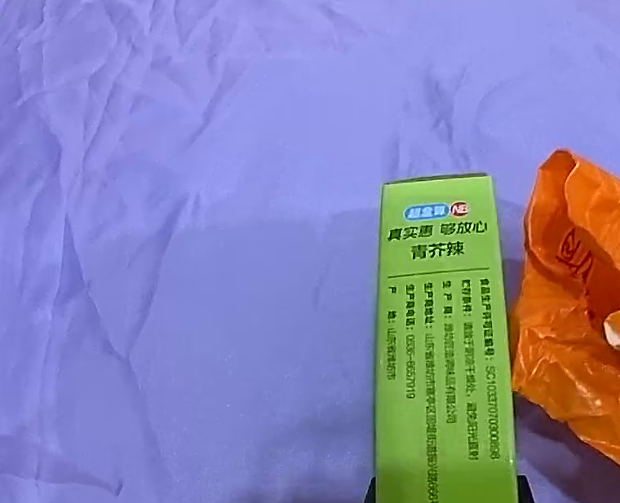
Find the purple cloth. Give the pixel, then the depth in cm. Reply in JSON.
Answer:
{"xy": [201, 156], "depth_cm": 21.4}

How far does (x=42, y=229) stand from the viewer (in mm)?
201

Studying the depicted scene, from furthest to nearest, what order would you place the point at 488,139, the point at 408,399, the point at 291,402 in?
1. the point at 488,139
2. the point at 291,402
3. the point at 408,399

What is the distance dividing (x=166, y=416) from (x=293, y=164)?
0.361 feet

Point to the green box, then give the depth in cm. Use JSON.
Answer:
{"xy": [445, 401], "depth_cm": 9.2}

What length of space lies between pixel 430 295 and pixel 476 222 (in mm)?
21

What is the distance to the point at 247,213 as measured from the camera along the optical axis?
19.4cm

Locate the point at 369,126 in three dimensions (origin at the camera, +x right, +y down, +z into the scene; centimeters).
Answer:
(2.4, -5.6, 22.0)

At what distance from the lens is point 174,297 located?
17.5cm

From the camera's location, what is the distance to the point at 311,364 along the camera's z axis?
15.8cm

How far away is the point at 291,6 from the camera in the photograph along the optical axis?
0.291 metres

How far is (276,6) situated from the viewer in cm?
29.1

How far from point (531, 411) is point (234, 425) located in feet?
0.315

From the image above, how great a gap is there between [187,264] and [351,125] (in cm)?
9.4

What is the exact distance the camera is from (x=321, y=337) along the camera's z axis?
0.163m

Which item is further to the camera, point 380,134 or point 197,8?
point 197,8

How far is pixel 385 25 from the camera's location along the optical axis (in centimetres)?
27.4

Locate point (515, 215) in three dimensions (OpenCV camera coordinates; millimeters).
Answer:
(81, -16, 189)

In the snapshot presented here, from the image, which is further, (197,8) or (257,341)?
(197,8)
